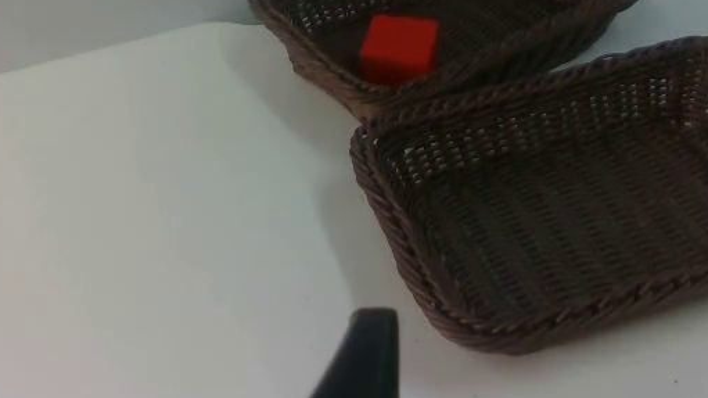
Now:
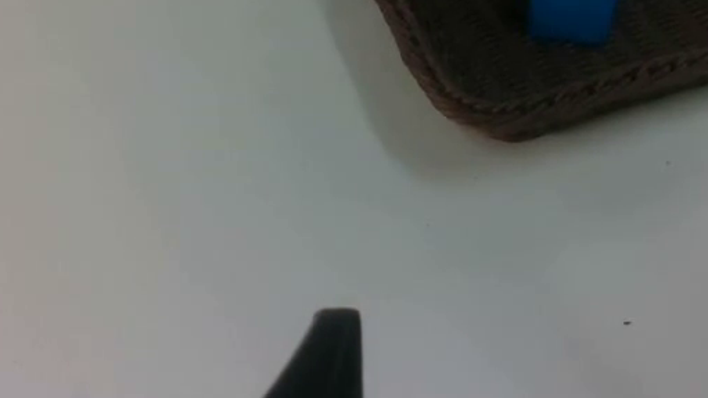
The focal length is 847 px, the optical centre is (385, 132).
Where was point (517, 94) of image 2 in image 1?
[517, 304]
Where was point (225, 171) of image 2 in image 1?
[211, 387]
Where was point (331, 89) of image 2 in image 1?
[325, 293]
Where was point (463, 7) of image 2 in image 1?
[459, 207]
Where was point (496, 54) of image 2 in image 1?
[494, 259]
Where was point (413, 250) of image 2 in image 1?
out of view
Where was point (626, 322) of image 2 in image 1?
out of view
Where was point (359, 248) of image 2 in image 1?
out of view
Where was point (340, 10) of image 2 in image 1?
[335, 207]
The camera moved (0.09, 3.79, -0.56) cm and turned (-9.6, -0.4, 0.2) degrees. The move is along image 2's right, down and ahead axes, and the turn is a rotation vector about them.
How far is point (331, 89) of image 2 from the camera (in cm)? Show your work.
Same point in image 1: (325, 293)
Lens distortion: small
With the camera's turn undone = (325, 293) rotated by (9.6, 0.4, -0.2) degrees = (332, 149)
Disparity in y = 149 - 89 = 60 px
Pixels from centre = 149 - 132 = 17 px
Depth = (focal length * move down - pixels from centre * move ahead) / disparity = (847 * 3.79 - 17 * (-0.56)) / 60 = (3210.13 - (-9.52)) / 60 = 3219.65 / 60 = 53.7 cm
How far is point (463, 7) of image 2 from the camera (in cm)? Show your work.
Same point in image 1: (459, 207)
Lens distortion: small
With the camera's turn undone = (459, 207) rotated by (9.6, 0.4, -0.2) degrees = (465, 64)
Disparity in y = 64 - 7 = 57 px
Pixels from centre = 64 - 132 = -68 px
Depth = (focal length * move down - pixels from centre * move ahead) / disparity = (847 * 3.79 - (-68) * (-0.56)) / 57 = (3210.13 - 38.08) / 57 = 3172.05 / 57 = 55.7 cm
